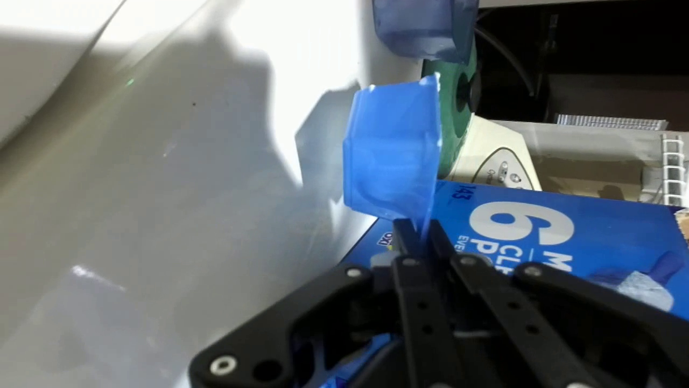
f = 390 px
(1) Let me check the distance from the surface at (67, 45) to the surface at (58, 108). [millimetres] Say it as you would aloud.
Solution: Twenty-two millimetres.
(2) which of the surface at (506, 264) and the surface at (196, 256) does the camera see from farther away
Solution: The surface at (506, 264).
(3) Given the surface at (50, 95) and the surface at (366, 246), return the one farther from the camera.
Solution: The surface at (366, 246).
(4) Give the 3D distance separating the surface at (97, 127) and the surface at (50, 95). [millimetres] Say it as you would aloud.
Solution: Seventeen millimetres.
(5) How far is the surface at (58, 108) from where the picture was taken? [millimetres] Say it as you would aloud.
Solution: One hundred thirty-six millimetres.
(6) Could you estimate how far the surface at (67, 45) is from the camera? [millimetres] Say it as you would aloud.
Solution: One hundred thirty-six millimetres.
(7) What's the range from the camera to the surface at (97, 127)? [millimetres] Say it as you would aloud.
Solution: One hundred forty-five millimetres.
